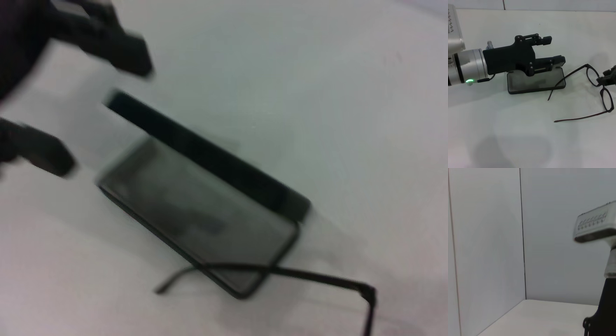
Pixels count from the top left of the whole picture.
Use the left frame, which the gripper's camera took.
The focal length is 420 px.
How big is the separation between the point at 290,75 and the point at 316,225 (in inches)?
5.97

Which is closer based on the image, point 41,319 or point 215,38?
point 41,319

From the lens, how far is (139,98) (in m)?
0.390

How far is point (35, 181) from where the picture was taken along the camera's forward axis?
348 millimetres

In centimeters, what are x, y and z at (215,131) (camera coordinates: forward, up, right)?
(35.3, 3.2, -1.1)

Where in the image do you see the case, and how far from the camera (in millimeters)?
(203,224), 301 millimeters

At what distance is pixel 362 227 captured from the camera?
11.29 inches

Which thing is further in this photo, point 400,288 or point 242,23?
point 242,23

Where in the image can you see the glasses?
(294, 275)

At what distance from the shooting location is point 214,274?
27.9cm

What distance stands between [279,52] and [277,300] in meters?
0.234

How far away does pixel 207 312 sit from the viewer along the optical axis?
26.7 centimetres

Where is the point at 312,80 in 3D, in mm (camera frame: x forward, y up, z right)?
(373, 78, 73)

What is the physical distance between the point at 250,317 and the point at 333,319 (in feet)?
0.161

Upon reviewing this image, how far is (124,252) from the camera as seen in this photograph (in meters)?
0.300

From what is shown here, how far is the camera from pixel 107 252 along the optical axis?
30.1cm

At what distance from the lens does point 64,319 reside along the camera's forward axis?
27.8 centimetres

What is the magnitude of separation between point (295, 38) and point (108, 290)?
27.9 centimetres
